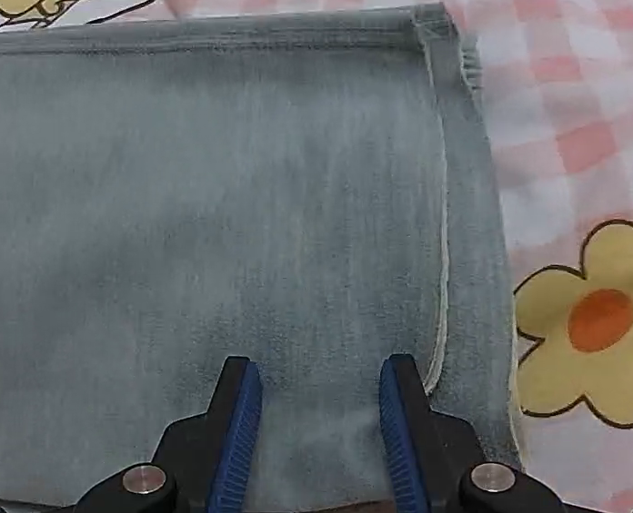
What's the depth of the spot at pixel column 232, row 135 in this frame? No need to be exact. It's roughly 15 cm from the lens.
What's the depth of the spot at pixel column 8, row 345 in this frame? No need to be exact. It's roughly 13 cm from the lens.
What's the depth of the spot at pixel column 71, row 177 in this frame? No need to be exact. It's roughly 15 cm from the lens.
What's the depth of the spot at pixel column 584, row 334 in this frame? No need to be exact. It's roughly 12 cm from the lens.
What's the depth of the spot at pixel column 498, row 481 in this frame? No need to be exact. It's roughly 8 cm from the lens.
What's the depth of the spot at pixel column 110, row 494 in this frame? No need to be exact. It's roughly 7 cm from the lens.
